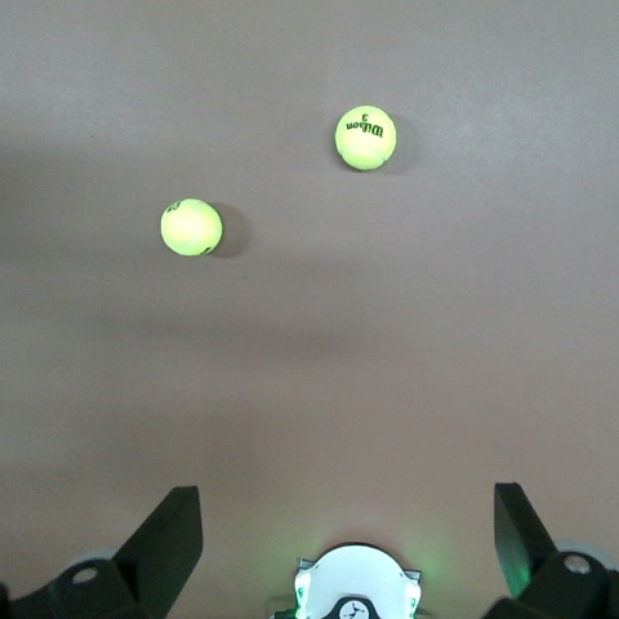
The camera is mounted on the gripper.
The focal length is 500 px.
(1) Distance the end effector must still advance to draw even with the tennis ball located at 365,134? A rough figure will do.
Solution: around 40cm
